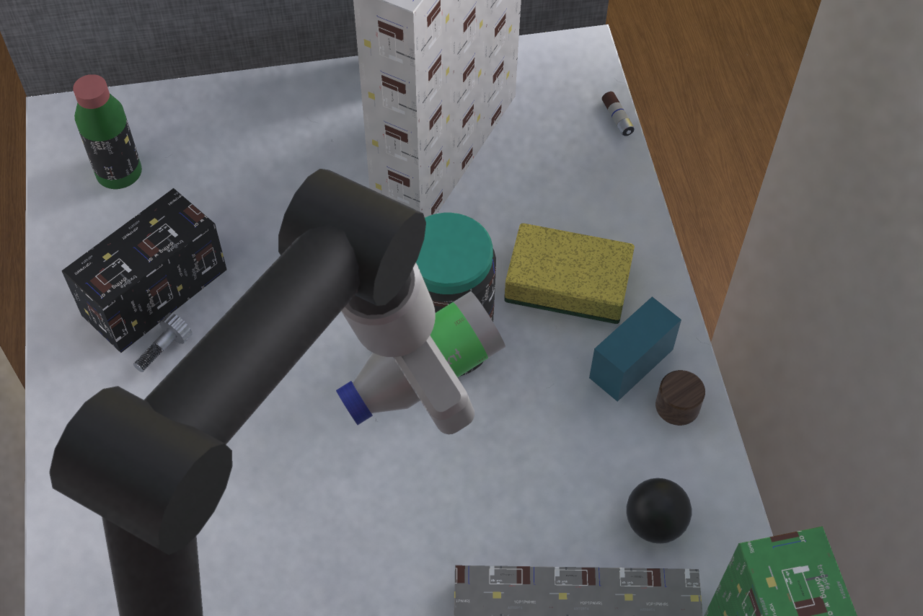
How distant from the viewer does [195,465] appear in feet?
1.942

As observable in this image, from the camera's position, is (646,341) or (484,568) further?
(646,341)

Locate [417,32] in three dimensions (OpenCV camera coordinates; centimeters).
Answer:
(-3.5, -21.5, 102.9)

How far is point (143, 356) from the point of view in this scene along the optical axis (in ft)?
3.809

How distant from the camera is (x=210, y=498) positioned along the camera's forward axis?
2.050ft

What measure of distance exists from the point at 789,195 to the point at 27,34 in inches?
35.88

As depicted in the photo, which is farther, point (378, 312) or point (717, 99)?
point (717, 99)

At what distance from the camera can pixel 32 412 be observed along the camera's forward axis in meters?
1.153

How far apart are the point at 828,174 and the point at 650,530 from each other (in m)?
0.616

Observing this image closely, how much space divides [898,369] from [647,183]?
13.82 inches

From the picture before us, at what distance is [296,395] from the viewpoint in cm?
116.3

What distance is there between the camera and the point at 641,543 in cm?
109.0

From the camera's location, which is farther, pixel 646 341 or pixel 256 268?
pixel 256 268

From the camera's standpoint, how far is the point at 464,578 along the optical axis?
103.3 centimetres

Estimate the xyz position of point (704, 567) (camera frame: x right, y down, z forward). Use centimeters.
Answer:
(19.9, 21.3, 107.9)

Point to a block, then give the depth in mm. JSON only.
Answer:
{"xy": [634, 348], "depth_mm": 1131}

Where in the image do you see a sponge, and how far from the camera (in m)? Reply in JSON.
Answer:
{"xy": [569, 273], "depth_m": 1.194}

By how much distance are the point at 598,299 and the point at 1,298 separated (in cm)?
132.5

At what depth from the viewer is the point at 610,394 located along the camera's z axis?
116.4cm
